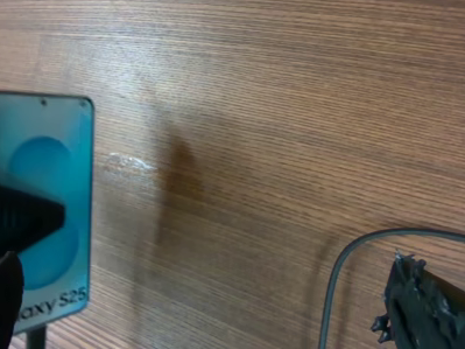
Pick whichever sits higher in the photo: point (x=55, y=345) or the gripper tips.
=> The gripper tips.
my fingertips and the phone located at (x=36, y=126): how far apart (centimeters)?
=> Around 16.1 cm.
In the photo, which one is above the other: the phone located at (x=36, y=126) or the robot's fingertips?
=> The phone located at (x=36, y=126).
